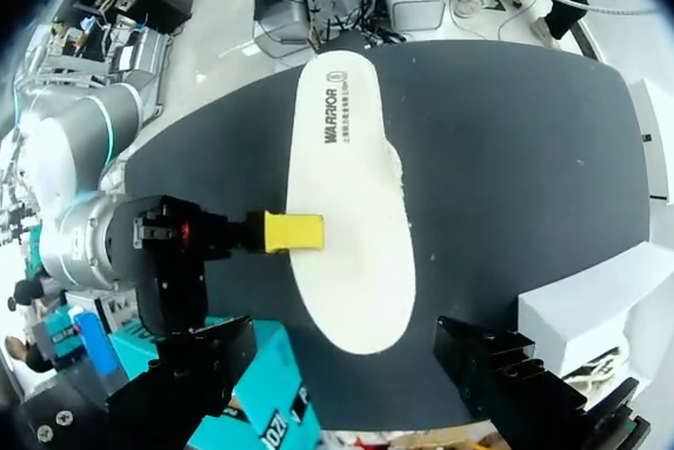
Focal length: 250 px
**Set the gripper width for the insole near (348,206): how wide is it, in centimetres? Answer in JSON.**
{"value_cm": 8.2}

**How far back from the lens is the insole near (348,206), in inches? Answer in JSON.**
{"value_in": 6.6}

